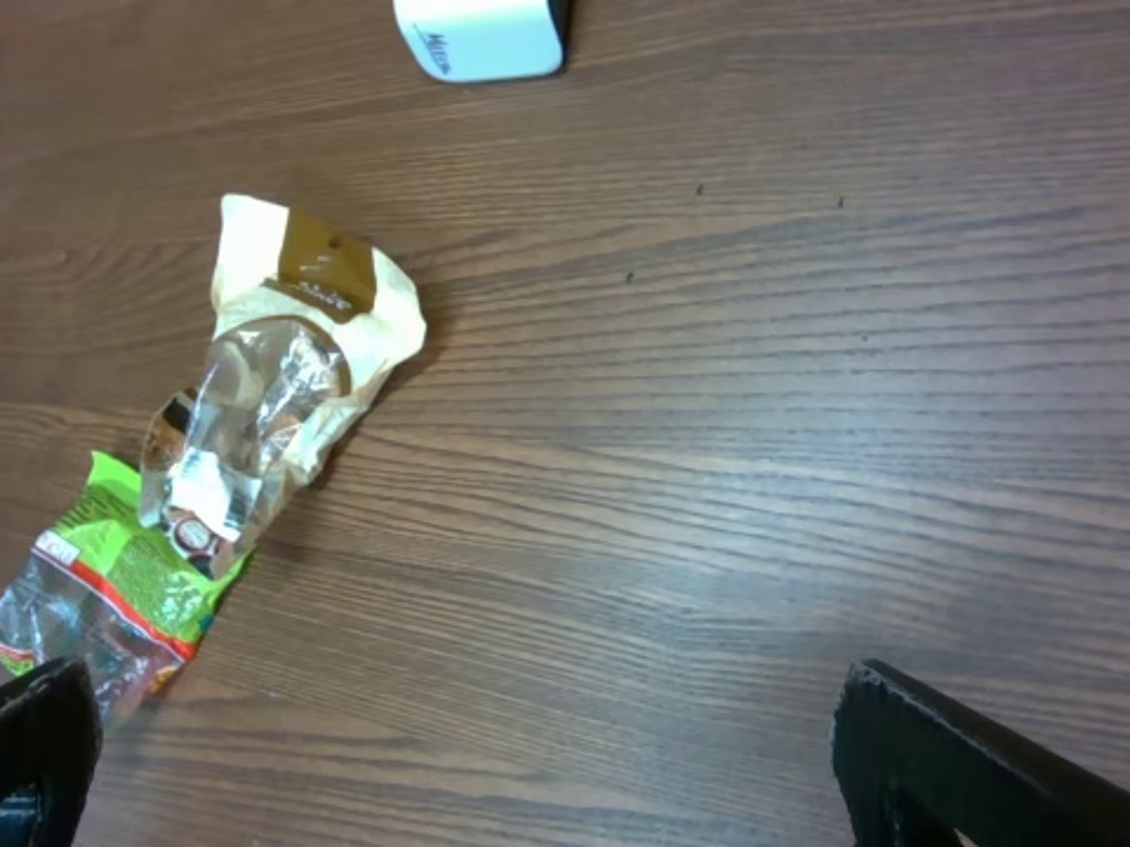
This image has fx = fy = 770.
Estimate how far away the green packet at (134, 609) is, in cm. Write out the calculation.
True size: about 11.6 cm
Edges: (34, 547), (196, 648)
Apparent size = sqrt((196 - 34)^2 + (648 - 547)^2) = 191 px
Depth = focal length * true size / apparent size = 770 * 11.6 / 191 = 46.8 cm
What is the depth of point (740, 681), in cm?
34.8
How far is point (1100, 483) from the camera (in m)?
0.30
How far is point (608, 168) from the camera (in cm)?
41.6
